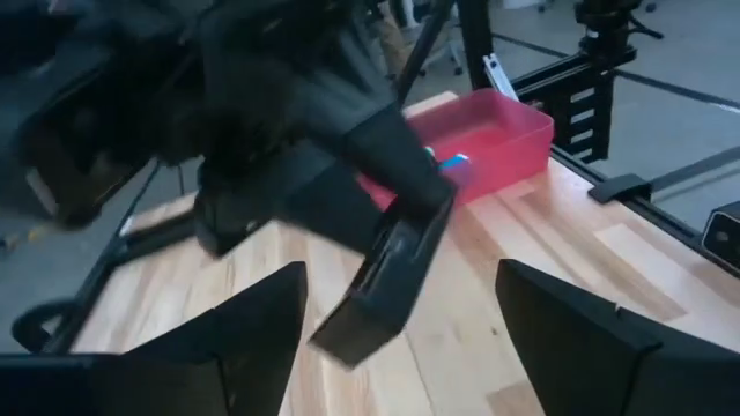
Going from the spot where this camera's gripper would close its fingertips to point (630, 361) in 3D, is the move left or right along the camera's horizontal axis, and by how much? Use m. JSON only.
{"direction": "right", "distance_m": 0.031}

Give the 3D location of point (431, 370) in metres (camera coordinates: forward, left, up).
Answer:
(0.333, -0.053, -0.142)

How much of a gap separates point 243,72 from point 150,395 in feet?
0.285

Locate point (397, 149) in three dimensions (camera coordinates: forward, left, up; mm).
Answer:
(120, -8, 20)

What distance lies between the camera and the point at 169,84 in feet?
0.423

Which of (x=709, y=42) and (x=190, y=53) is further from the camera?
(x=709, y=42)

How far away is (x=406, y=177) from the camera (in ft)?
0.380

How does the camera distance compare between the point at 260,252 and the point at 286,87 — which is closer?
the point at 286,87

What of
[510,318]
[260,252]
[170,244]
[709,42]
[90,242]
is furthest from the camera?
[90,242]

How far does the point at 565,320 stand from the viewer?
0.244 feet

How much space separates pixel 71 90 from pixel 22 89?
1.1 centimetres

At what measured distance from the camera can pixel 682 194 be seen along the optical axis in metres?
1.569

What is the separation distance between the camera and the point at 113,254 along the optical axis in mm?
675

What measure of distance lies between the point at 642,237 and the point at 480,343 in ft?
0.655

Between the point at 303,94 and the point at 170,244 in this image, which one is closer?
the point at 303,94

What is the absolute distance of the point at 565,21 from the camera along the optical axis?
3601mm

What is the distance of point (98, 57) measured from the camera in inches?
4.31

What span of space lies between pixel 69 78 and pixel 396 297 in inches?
4.28

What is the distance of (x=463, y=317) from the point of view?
0.367m

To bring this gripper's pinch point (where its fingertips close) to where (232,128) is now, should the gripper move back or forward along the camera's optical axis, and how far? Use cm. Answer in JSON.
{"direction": "forward", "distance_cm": 4.2}

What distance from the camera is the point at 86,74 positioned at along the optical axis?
107mm

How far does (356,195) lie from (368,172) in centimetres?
4.5

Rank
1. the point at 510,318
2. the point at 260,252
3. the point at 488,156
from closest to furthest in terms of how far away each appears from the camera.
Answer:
1. the point at 510,318
2. the point at 488,156
3. the point at 260,252

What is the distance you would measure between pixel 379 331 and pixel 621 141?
2.359m

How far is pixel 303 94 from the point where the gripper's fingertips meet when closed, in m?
0.062

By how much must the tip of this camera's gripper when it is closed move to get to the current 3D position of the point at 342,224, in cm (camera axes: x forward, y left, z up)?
(3.9, 2.2, 1.4)

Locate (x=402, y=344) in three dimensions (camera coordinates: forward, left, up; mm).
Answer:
(363, -30, -130)
